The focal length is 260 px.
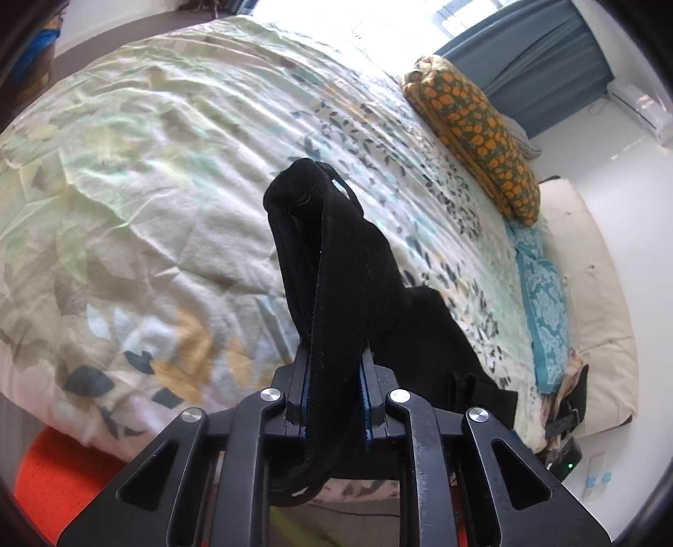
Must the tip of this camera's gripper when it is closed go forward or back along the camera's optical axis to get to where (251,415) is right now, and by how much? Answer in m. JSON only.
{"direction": "back", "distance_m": 0.063}

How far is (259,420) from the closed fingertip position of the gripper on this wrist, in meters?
0.07

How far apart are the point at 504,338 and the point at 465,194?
1.781 feet

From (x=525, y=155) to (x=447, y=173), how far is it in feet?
6.07

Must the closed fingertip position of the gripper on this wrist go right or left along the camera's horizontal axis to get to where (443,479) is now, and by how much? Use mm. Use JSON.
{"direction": "right", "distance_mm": 27}

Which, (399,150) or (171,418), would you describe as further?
(399,150)

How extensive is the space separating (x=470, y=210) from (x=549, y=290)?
642mm

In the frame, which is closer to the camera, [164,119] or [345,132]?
[164,119]

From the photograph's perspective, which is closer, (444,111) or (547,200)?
(444,111)

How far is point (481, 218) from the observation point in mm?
864

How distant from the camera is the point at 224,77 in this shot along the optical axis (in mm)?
300

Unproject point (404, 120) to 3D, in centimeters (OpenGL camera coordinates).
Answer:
(23.9, 52.8, -72.7)

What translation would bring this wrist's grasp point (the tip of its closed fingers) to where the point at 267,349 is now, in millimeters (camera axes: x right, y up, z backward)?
(-54, -23, -73)

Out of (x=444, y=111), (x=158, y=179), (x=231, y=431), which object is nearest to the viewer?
(x=231, y=431)

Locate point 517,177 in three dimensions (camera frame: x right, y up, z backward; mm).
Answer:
(878, 480, -937)

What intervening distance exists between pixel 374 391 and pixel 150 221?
0.21 m

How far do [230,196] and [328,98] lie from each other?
37.7 cm

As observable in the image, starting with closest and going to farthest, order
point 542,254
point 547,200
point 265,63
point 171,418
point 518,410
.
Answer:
1. point 171,418
2. point 265,63
3. point 518,410
4. point 542,254
5. point 547,200

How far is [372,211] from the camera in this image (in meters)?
0.38

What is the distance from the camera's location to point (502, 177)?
957 millimetres

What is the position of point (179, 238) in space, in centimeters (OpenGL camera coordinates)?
(-13.1, 3.4, -19.2)

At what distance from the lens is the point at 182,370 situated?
15.6 cm

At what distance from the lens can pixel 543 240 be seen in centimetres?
121.6

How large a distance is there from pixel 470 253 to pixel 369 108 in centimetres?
46.8

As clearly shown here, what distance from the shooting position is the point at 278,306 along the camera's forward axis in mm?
225

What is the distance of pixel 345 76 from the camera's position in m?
0.58

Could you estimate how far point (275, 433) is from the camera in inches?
2.57
